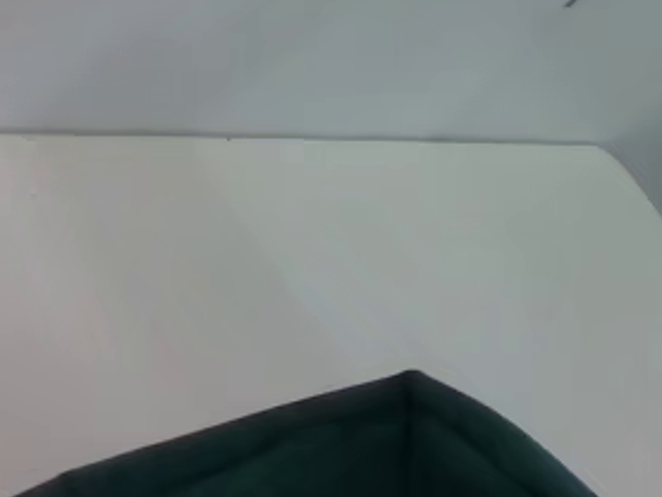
Prompt: Which is closest to the camera between point 276,347 and point 302,182?
Response: point 276,347

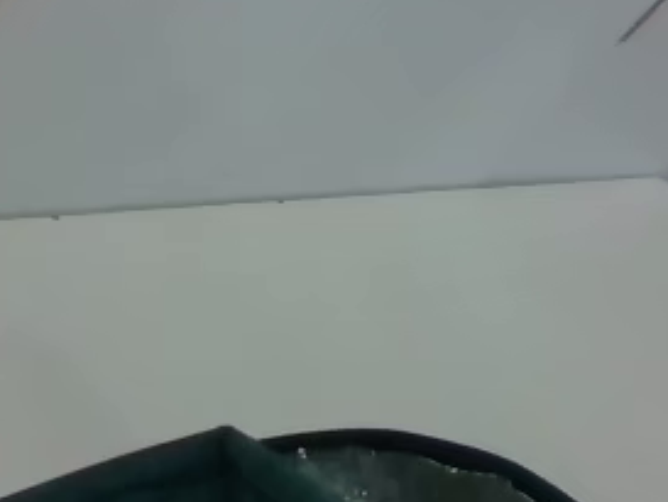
Prompt: Which is closest to the camera between point 654,312 and point 214,292?
Response: point 214,292

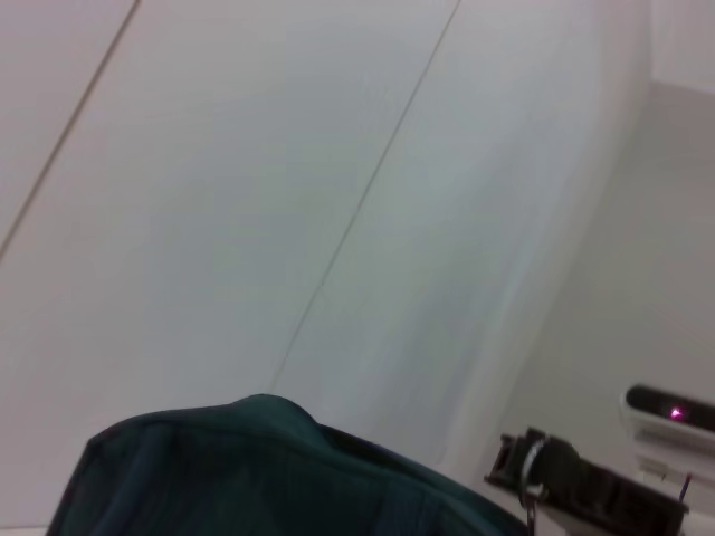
Prompt: Which is closest to the camera between point 461,434 and point 91,28?
Response: point 91,28

